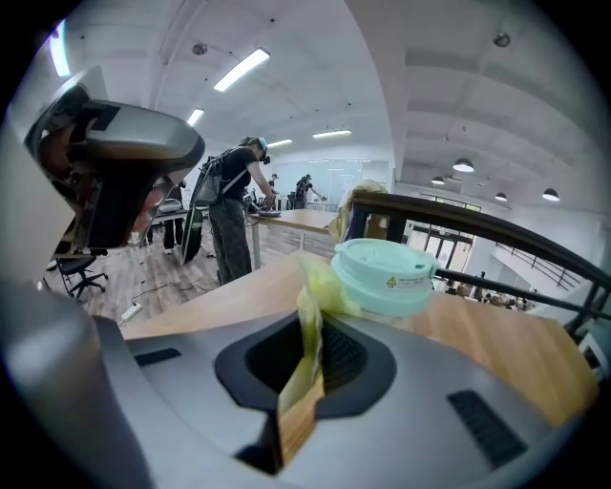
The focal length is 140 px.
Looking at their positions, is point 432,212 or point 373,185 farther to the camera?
point 373,185

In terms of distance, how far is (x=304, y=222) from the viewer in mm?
1165

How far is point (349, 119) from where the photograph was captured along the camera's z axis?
142.09 inches

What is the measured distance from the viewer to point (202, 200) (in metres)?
0.88

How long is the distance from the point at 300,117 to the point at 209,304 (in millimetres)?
5579

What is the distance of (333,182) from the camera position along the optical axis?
16.347ft

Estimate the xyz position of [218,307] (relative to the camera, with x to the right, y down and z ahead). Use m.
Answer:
(-0.198, 0.144, 0.262)

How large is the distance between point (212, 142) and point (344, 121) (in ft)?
14.79

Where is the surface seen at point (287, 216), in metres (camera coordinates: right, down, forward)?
(-0.224, -0.237, 1.408)

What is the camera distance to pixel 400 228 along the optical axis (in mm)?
467

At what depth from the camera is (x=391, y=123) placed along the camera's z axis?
159.6cm

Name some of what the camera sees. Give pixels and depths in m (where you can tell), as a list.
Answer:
- drink container (390, 280)
- lid (382, 259)
- cloth (312, 297): 0.098 m

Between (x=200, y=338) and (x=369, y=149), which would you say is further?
(x=369, y=149)

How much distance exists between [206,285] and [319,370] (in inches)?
77.62

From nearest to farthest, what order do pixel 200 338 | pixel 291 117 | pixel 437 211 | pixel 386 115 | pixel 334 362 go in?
pixel 200 338 → pixel 334 362 → pixel 437 211 → pixel 386 115 → pixel 291 117

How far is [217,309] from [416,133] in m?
5.53

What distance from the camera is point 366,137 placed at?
3.91 meters

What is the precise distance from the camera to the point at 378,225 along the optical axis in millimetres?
561
